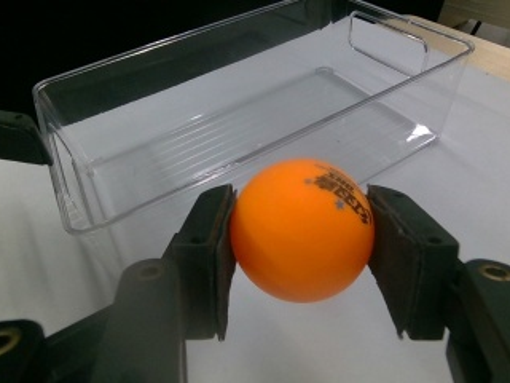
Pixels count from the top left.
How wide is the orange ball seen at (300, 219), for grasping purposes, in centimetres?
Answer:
3.6 cm.
